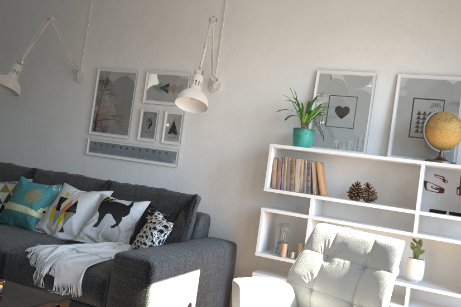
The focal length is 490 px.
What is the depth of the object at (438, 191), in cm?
280.7
